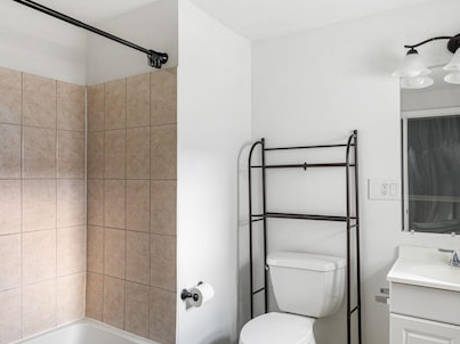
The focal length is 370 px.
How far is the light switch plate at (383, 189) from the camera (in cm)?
216.8
